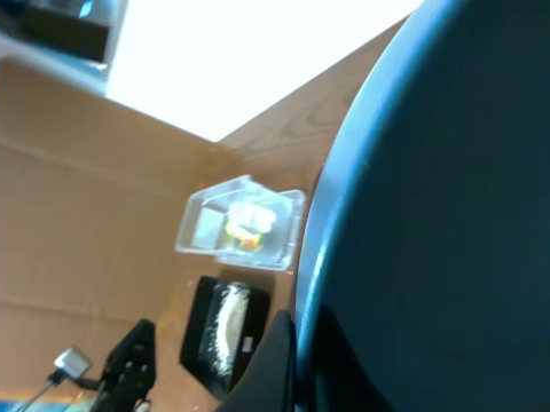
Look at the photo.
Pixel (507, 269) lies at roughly 0.131 m from the camera.
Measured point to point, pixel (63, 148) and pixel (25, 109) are 0.128 m apart.
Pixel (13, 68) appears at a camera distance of 0.992 m.
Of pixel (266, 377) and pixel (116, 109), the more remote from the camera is pixel (116, 109).
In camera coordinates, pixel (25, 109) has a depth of 1.000 m.
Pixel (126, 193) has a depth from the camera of 1.111 m.
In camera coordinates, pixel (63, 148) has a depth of 1.036 m.
